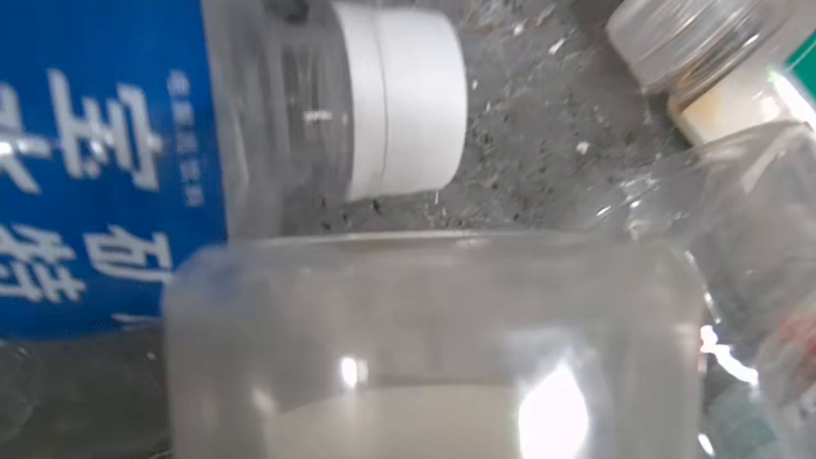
Looking at the picture, what's the actual width of the white cap @ <406, 67>?
1: 0.009 m
2: 0.042 m
3: 0.019 m
=> 3
Determine whether the white cap @ <406, 67> or the blue-labelled bottle @ <4, 96> is closer to the camera.
1: the white cap
2: the blue-labelled bottle
=> 2
